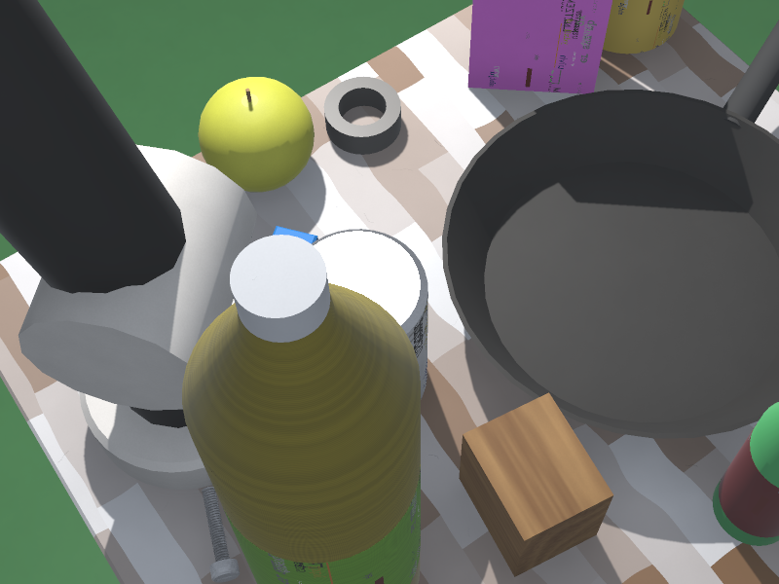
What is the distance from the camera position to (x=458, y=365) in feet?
2.22

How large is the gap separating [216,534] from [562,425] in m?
0.20

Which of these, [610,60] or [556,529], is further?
[610,60]

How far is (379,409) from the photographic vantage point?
39.1cm

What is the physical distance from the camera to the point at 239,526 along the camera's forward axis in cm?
45.7

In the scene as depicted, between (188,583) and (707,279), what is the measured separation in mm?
358

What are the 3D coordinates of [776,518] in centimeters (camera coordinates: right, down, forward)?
(19.8, 11.6, 57.8)

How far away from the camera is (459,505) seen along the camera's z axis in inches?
24.93

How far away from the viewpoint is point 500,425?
588 mm

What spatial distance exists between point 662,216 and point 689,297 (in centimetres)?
6.0

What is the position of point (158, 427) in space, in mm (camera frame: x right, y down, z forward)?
(-128, 75, 623)

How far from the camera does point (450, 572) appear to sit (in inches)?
24.19

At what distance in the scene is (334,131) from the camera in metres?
0.75

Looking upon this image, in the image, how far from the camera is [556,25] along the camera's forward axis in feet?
2.37

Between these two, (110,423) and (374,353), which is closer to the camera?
(374,353)

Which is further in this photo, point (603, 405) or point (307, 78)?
point (307, 78)

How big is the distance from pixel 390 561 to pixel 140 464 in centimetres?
18.0

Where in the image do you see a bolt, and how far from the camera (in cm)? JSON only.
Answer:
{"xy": [218, 540], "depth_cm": 61.5}
